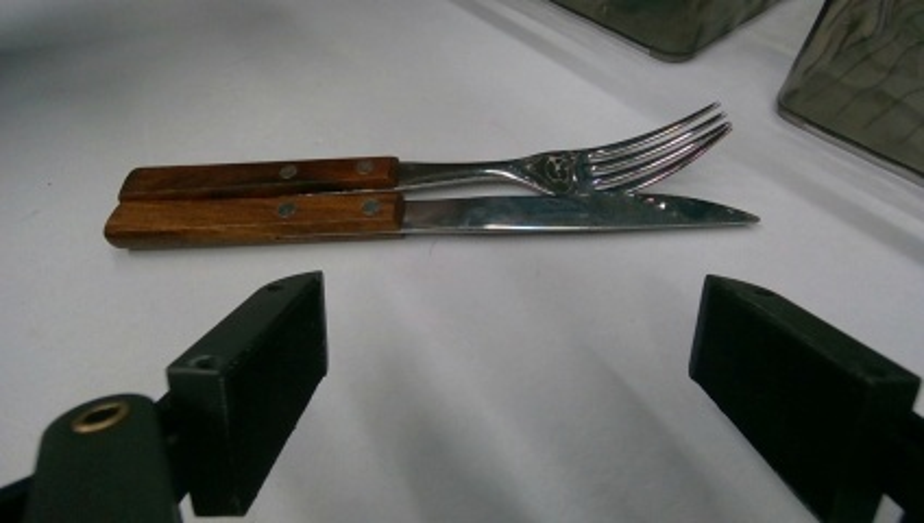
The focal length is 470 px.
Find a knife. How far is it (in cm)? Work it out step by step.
Location: (151, 223)
Opposite edges: (105, 225), (715, 203)
Apparent span = sqrt((715 - 105)^2 + (225 - 203)^2) = 610 px
Real span ≈ 19.1 cm
Distance = focal length * real span / apparent span = 470 * 19.1 / 610 = 14.7 cm
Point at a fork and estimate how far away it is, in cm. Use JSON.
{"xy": [630, 164], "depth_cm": 15.3}
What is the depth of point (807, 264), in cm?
13.0
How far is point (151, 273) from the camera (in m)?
0.152
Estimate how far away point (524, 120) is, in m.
0.176
